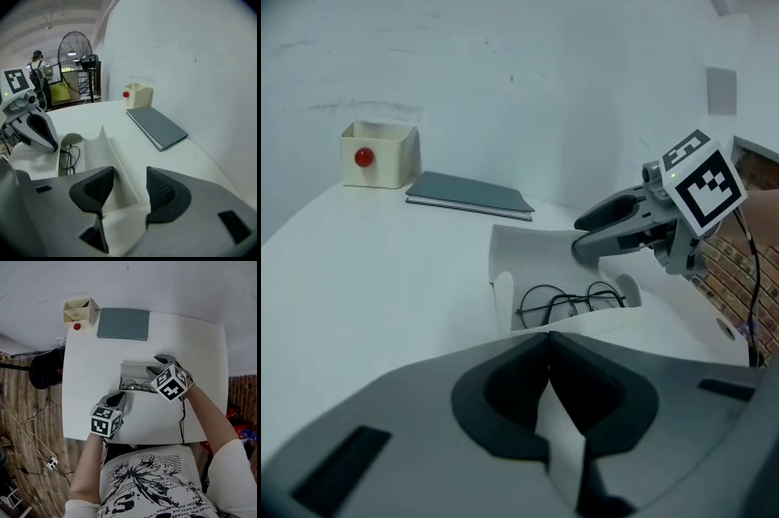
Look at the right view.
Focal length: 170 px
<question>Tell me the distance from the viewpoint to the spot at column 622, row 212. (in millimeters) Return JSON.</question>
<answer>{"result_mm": 207}</answer>
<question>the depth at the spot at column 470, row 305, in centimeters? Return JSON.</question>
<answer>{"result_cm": 14.8}</answer>
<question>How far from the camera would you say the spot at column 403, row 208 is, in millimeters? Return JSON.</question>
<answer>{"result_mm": 238}</answer>
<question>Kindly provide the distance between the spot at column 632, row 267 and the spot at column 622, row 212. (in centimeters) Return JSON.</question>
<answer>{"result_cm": 14.1}</answer>
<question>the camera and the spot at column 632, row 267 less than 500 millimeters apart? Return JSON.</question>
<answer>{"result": true}</answer>
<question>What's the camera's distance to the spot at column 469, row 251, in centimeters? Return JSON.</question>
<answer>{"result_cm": 20.5}</answer>
